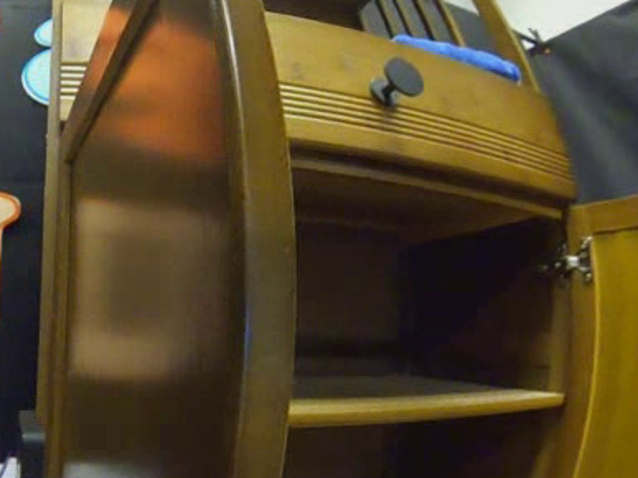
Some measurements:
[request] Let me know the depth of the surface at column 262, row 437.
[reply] Around 12.7 centimeters.
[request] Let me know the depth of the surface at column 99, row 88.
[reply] Around 26.1 centimeters.
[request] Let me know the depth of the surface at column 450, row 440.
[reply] Around 73.6 centimeters.
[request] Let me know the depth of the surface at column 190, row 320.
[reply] Around 15.7 centimeters.
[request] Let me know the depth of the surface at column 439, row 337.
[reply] Around 81.0 centimeters.
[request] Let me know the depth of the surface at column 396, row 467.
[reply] Around 83.5 centimeters.
